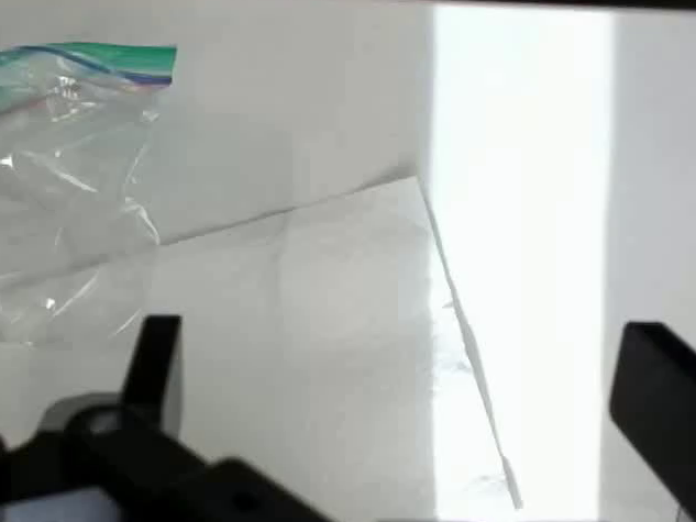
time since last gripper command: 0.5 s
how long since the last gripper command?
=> 0.5 s
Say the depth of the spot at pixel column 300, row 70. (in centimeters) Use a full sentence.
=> From where the picture was taken, the spot at pixel column 300, row 70 is about 33.7 centimetres away.
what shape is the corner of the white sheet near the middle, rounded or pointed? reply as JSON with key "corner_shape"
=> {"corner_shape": "pointed"}
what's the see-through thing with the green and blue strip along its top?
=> It's a clear plastic zip bag.
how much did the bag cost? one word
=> Unknown
